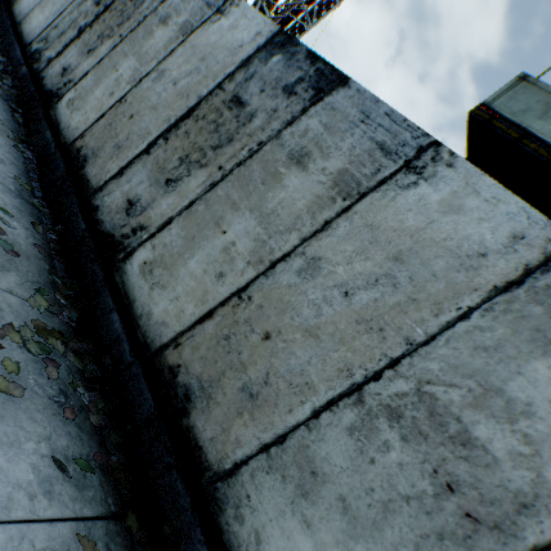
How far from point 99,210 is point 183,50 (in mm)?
2364

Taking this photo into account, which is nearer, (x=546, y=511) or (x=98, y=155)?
(x=546, y=511)

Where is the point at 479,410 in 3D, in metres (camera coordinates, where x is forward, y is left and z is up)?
(2.45, -1.17, -0.79)

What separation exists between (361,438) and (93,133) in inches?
199

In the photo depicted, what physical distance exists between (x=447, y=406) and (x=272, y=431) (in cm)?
113

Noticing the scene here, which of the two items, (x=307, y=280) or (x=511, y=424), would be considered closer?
(x=511, y=424)

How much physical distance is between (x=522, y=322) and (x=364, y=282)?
0.98 metres

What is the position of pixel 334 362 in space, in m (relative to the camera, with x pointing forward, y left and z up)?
(2.88, -0.40, -0.62)

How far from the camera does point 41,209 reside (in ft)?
15.8

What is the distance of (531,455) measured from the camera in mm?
2270

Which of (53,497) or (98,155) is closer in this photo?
(53,497)

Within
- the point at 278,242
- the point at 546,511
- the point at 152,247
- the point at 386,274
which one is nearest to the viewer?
the point at 546,511

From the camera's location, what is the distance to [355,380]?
277 cm

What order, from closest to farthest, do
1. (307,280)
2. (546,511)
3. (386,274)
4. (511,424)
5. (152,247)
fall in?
1. (546,511)
2. (511,424)
3. (386,274)
4. (307,280)
5. (152,247)

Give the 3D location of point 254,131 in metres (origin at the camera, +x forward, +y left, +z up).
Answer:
(4.28, 0.24, 1.39)

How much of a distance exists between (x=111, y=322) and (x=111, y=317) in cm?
6

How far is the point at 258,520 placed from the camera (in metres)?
2.55

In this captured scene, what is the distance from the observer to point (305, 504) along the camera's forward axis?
2.50m

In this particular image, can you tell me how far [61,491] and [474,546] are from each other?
94.6 inches

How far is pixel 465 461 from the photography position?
235 centimetres

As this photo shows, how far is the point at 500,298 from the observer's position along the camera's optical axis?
8.92ft

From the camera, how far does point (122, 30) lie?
6411mm

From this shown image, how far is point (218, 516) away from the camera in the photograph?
2.64 metres
